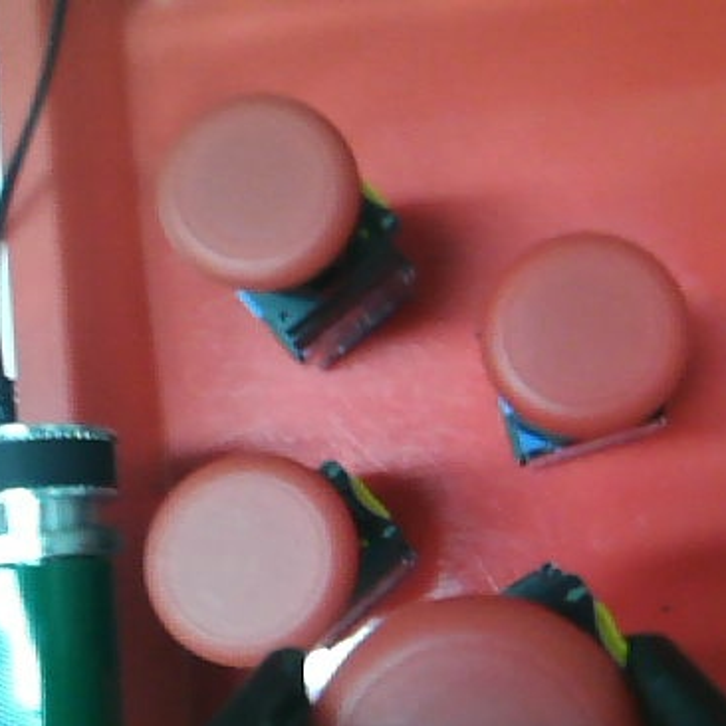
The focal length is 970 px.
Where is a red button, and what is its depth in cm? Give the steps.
Position in the image: (260, 183)
Edges: (194, 126), (330, 263)
Span in the image = √((330 − 194)² + (263 − 126)²) = 193 px
True span ≈ 3.7 cm
Distance = focal length × true span ÷ span in the image = 970 × 3.7 ÷ 193 = 18.6 cm
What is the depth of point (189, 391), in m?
0.259
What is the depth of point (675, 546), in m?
0.247
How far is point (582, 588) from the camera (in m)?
0.139
